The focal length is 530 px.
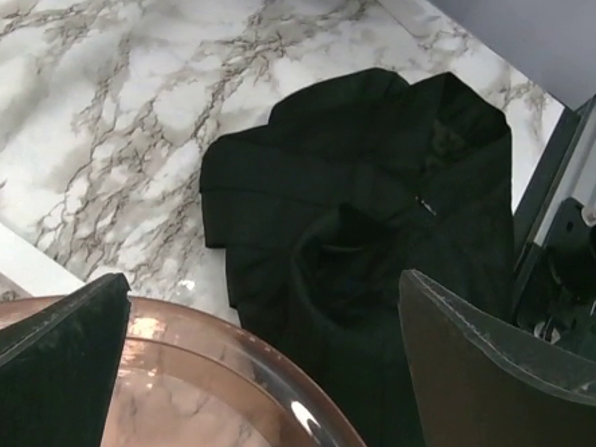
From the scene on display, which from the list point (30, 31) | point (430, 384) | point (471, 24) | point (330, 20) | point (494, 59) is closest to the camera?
point (430, 384)

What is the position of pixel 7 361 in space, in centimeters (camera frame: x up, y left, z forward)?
(-2.3, 4.7, 8.4)

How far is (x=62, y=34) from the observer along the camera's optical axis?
19.13 inches

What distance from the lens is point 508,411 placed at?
0.074 meters

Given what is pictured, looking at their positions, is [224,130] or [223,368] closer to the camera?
[223,368]

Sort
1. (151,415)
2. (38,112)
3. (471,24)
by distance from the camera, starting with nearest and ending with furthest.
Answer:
(151,415) < (38,112) < (471,24)

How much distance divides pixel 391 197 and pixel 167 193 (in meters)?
0.191

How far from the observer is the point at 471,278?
407 millimetres

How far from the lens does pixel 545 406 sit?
0.063 meters

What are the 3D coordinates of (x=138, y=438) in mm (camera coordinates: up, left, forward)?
(-147, 109, 357)

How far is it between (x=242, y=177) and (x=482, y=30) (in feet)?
1.697

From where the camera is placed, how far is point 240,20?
0.572 metres

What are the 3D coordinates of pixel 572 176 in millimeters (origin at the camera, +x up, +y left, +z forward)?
(57, -333, 644)

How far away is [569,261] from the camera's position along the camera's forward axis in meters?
0.525

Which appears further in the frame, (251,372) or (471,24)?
(471,24)

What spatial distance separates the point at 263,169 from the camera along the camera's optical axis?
407 millimetres

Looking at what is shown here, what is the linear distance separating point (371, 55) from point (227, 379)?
438mm

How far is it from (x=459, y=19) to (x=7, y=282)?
675 millimetres

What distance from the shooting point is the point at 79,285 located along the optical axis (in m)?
0.373

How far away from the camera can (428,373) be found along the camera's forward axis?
115 millimetres

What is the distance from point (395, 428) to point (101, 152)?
1.052ft

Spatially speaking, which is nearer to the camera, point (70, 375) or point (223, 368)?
point (70, 375)

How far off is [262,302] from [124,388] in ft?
0.383
